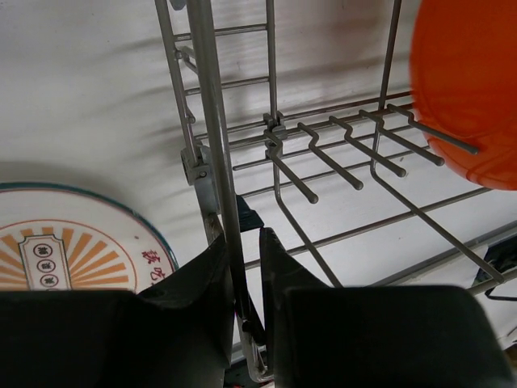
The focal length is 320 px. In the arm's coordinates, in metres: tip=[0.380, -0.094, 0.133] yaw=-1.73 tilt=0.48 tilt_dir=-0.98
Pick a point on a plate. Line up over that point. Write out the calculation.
Plate: pixel (69, 238)
Going straight down, the gripper lands at: (198, 142)
Offset right in the picture ≈ -0.106 m
Offset up in the picture ≈ -0.055 m
Picture right, in the arm's axes = (cos(yaw), sin(yaw)) = (cos(-1.73), sin(-1.73)) = (-0.159, -0.987)
Picture up, in the arm's axes = (-sin(yaw), cos(yaw)) = (0.987, -0.159)
Move = offset right · picture right + offset up · picture up = -0.106 · (-0.159, -0.987) + (-0.055) · (0.987, -0.159) = (-0.037, 0.113) m
Goal = tip + move = (0.380, -0.094) + (-0.037, 0.113) = (0.343, 0.019) m
Distance to move = √((-0.037)² + 0.113²) = 0.119 m
Lined up before the move (within 0.02 m)? 0.119 ≥ 0.02, so no
